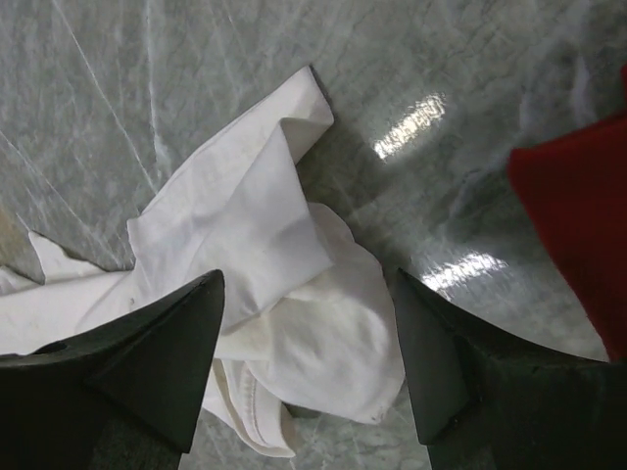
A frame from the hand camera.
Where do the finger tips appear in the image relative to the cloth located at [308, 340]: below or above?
Above.
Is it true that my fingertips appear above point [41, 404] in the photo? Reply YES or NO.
YES.
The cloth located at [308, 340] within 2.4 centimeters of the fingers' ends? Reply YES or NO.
NO.
